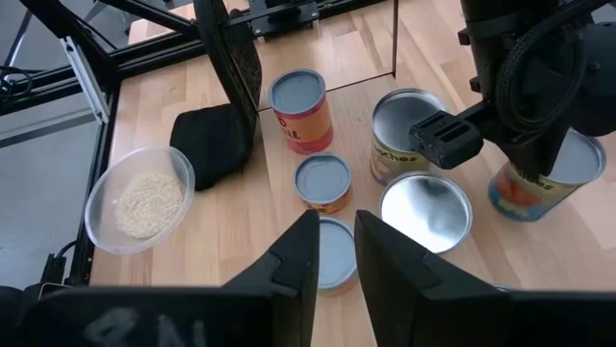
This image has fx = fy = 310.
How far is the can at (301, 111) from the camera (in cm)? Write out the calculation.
Actual size ≈ 5.9 cm
Endpoints: (278, 116), (329, 106)
Apparent size = √((329 - 278)² + (116 - 106)²) = 52 px
Distance from the camera = focal length × actual size / apparent size = 310 × 5.9 / 52 = 35.2 cm
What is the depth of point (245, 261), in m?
0.395
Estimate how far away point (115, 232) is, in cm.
43.2
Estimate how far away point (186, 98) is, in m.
0.566
